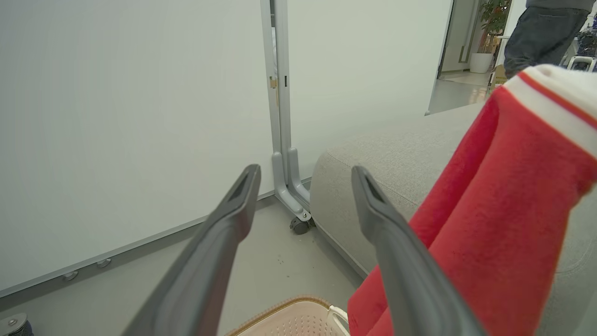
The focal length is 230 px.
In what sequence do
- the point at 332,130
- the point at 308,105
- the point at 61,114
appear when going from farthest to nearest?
the point at 332,130, the point at 308,105, the point at 61,114

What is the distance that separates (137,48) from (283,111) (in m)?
0.433

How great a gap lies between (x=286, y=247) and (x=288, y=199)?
0.570ft

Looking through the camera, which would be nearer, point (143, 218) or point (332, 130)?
point (143, 218)

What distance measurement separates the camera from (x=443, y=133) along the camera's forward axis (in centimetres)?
60.3

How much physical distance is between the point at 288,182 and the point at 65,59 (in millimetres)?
700

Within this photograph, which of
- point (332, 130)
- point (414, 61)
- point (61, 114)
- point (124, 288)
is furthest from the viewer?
point (414, 61)

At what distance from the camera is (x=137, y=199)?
61.9cm

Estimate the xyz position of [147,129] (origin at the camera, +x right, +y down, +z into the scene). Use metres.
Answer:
(-0.387, -0.082, 0.576)

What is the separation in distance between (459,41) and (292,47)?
4671 millimetres

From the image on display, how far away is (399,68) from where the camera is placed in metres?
1.044

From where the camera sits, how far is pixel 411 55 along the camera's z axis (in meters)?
1.053

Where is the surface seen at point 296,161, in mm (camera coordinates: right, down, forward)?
(-6, 2, 879)

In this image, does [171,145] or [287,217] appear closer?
[171,145]

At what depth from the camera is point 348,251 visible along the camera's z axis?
0.559 metres

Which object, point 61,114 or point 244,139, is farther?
point 244,139

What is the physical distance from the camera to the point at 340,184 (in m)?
0.541

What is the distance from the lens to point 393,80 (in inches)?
41.17

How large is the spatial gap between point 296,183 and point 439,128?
20.21 inches

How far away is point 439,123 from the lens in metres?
0.678

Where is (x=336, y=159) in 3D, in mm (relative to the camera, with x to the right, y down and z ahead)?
(97, -4, 579)

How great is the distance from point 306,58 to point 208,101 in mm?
355

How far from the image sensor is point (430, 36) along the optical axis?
3.553ft
